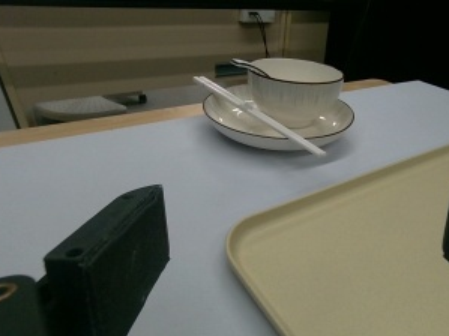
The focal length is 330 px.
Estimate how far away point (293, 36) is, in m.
1.558
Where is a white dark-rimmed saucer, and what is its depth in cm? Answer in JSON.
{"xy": [254, 135], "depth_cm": 32.1}
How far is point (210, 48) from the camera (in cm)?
140.5
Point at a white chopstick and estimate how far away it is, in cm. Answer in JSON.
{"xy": [257, 116], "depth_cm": 34.6}
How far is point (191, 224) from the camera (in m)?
0.249
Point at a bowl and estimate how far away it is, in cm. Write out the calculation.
Pixel: (295, 93)
Edges: (251, 89), (338, 96)
Size in pixels = √((338 − 251)² + (96 − 89)²) = 87 px
True size ≈ 9.9 cm
Distance = focal length × true size ÷ size in pixels = 330 × 9.9 ÷ 87 = 37.6 cm
